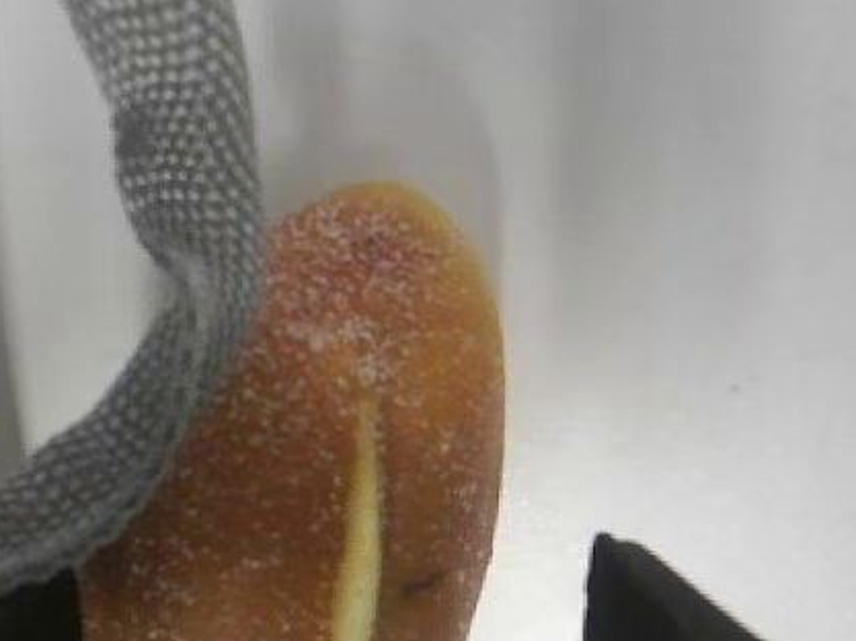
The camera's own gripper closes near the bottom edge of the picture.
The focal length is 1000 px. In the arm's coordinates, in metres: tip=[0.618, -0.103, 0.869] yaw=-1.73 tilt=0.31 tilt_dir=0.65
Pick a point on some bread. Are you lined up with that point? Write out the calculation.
Bread: pixel (315, 568)
Where the gripper would land: (341, 588)
Gap right in the picture: about -0.003 m
Gap up in the picture: about 0.002 m
Picture right, in the arm's axes = (cos(yaw), sin(yaw)) = (cos(-1.73), sin(-1.73)) = (-0.159, -0.987)
Picture up, in the arm's axes = (-sin(yaw), cos(yaw)) = (0.987, -0.159)
Move = gap right * picture right + gap up * picture up = -0.003 * (-0.159, -0.987) + 0.002 * (0.987, -0.159) = (0.002, 0.003) m
Target = tip + move = (0.618, -0.103) + (0.002, 0.003) = (0.620, -0.100) m
Length of the move = sqrt(0.002^2 + 0.003^2) = 0.004 m
Lined up (within 0.02 m)? 0.004 < 0.02, so yes
